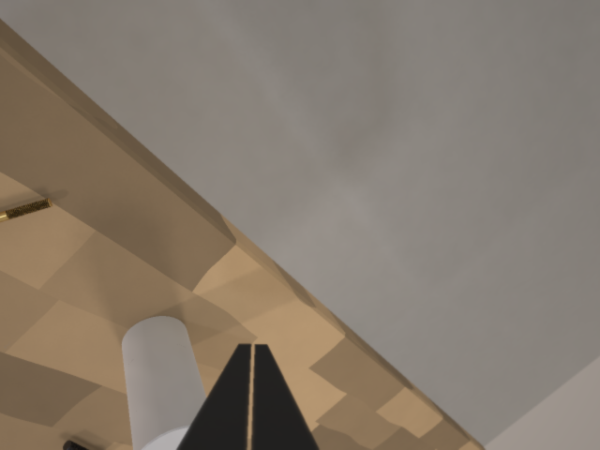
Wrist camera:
What's the distance to the bolt seen at [4, 216] from the camera position?
A) 26.7 centimeters B) 8.2 centimeters C) 4.6 centimeters D) 14.8 centimeters
D)
How far do you reckon the cylinder seen at [160, 382] is from the surface at [433, 43]?
A) 239.9 centimeters B) 138.7 centimeters
B)
Okay, the cylinder seen at [160, 382] versus the surface at [390, 267]: which one's closer to the camera?
A) the cylinder seen at [160, 382] B) the surface at [390, 267]
A)
What's the distance to the surface at [106, 181] from the camera position?
A) 35.0 centimeters B) 16.4 centimeters C) 74.7 centimeters D) 159.5 centimeters
B)
Depth to the surface at [433, 43], please.
A) 364.8 centimeters B) 130.3 centimeters C) 258.8 centimeters D) 183.6 centimeters
B)
In terms of distance to the camera, which is greater: the surface at [153, 403] or the surface at [387, 39]?
A) the surface at [387, 39] B) the surface at [153, 403]
A)
what depth is the surface at [170, 8] at
A) 92.5 centimeters B) 44.1 centimeters C) 194.0 centimeters
A)
What distance separates the surface at [346, 431] from the camera?
A) 73.2 centimeters B) 138.1 centimeters C) 38.8 centimeters D) 20.6 centimeters
C)
